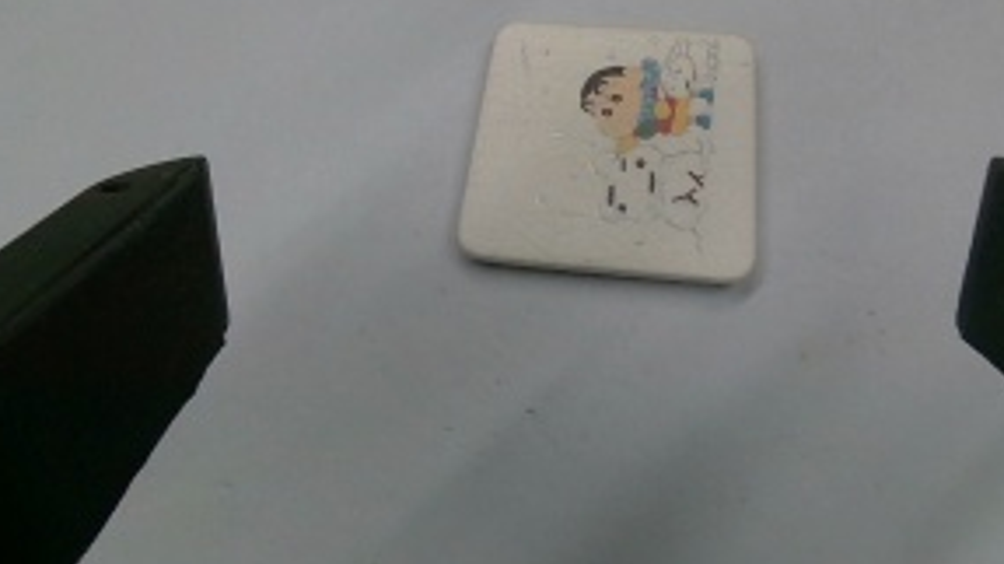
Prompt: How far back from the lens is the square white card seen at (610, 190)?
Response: 15.9 cm

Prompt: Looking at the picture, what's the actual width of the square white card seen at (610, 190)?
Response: 5.9 cm

